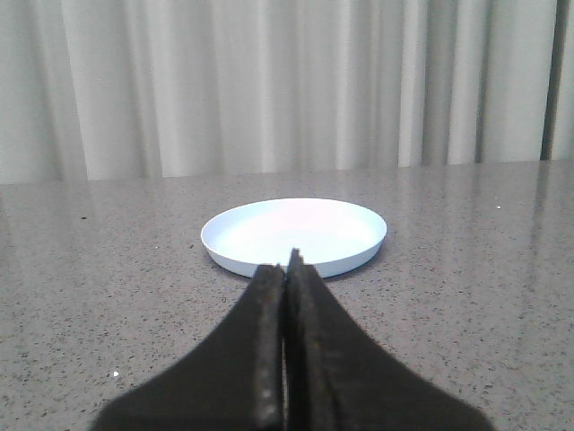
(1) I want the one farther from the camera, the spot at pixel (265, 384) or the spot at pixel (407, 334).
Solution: It's the spot at pixel (407, 334).
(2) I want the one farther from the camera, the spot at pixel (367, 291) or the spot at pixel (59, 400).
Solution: It's the spot at pixel (367, 291).
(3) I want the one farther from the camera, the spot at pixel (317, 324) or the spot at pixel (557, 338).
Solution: It's the spot at pixel (557, 338).
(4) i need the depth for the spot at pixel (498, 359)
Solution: That's 0.266 meters.
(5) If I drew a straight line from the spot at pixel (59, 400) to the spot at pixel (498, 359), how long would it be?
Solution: 0.255 meters
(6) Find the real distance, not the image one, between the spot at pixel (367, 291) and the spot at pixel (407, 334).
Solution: I get 0.062 meters.
